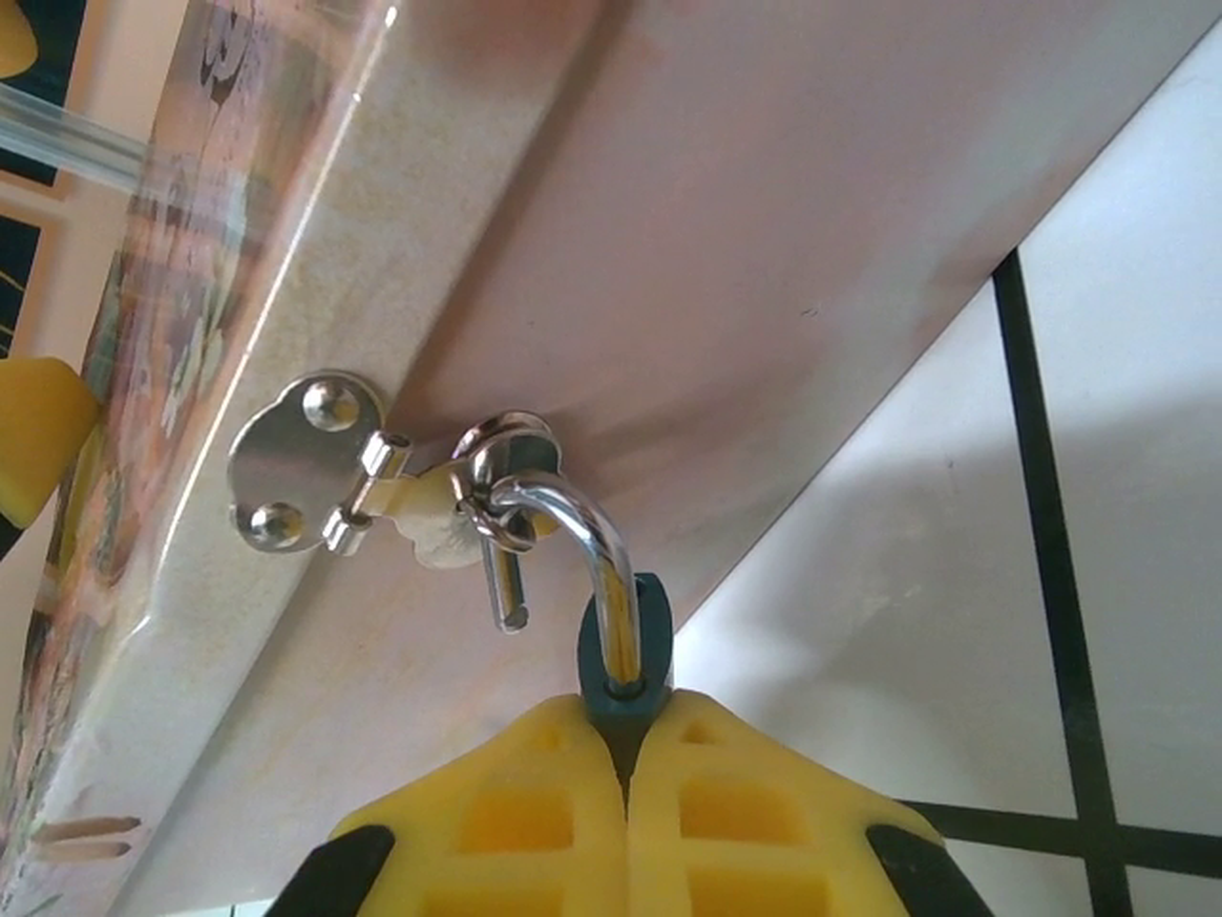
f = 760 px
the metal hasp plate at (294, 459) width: 1.3 centimeters
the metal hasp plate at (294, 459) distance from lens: 7.4 centimeters
